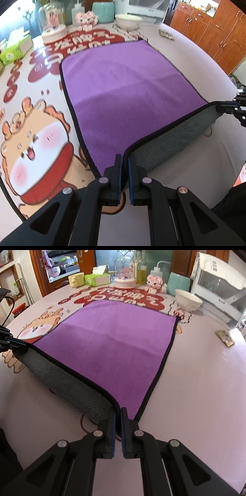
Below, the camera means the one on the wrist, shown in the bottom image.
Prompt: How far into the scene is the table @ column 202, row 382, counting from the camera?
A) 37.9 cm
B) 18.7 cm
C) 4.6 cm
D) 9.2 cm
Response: B)

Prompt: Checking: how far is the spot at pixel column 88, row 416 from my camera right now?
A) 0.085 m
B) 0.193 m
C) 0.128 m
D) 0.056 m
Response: C)

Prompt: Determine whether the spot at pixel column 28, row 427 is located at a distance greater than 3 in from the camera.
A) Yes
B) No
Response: A)

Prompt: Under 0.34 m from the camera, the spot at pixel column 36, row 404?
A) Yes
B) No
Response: A)

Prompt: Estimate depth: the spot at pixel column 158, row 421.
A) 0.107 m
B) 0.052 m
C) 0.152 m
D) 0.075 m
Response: C)

